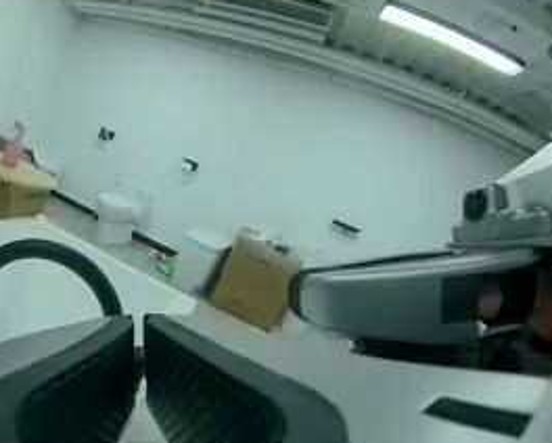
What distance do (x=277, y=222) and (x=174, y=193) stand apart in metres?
1.145

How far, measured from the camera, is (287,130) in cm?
339.8

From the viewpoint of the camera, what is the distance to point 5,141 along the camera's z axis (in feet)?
5.791

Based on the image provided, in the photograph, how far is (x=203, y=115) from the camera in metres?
3.319

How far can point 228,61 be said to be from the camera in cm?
328.9

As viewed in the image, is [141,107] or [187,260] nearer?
[187,260]

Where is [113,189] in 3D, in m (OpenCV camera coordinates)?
(-1.713, -0.324, 3.097)

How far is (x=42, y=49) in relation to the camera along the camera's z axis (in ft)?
8.681

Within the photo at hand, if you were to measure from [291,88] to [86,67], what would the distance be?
2548mm

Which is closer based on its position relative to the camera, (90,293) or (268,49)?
(90,293)

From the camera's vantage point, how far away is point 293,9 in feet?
8.380

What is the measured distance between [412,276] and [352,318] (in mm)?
30

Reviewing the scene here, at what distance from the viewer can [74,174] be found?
3.234m

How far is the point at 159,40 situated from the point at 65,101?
146.1cm

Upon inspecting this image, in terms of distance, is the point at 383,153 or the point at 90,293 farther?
the point at 383,153

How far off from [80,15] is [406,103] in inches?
163.81

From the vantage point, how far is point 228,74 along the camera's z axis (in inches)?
130.10

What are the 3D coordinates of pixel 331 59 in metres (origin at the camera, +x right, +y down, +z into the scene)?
(0.620, -1.519, 2.994)

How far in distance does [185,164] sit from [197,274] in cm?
131.9

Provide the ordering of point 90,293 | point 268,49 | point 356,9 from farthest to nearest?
point 268,49, point 356,9, point 90,293

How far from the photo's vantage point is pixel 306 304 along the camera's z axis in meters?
0.148

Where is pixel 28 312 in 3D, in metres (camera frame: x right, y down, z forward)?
(-0.858, 0.382, 0.909)

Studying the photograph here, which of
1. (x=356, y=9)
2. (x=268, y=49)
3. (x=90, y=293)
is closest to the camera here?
(x=90, y=293)
